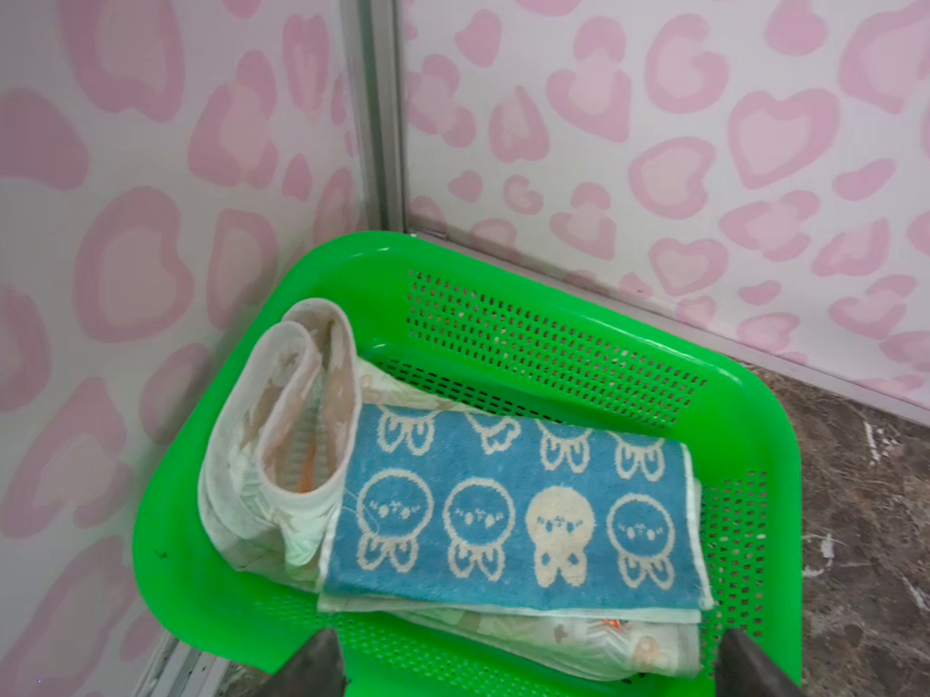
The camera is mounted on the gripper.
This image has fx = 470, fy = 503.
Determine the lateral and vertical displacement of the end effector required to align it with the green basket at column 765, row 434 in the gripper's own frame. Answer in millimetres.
Right by 181 mm and down by 97 mm.
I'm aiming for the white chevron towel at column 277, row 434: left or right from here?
Left.
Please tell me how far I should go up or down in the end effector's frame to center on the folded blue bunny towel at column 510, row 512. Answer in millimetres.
Down by 138 mm.
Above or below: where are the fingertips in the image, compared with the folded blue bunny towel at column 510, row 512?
Below.
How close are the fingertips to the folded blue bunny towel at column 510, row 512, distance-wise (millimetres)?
245 mm.
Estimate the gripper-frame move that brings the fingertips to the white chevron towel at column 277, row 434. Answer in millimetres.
Left by 136 mm, down by 54 mm and forward by 167 mm.
